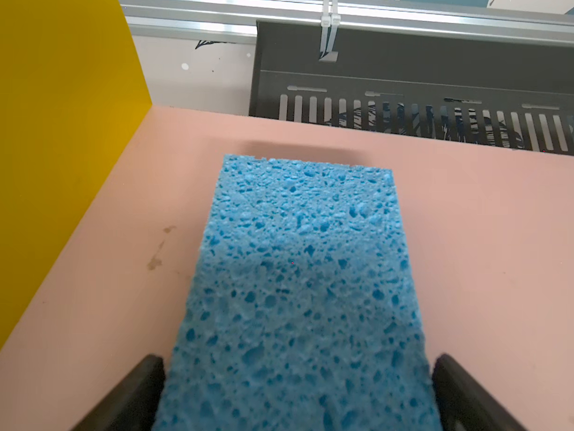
The light blue sponge @ x=300, y=283 — how much sideways and how much up or down to line up, in mm? 1 mm to the right, 16 mm up
Is the light blue sponge @ x=300, y=283 still farther away than 40 mm along the line the tool tip is pointing? no
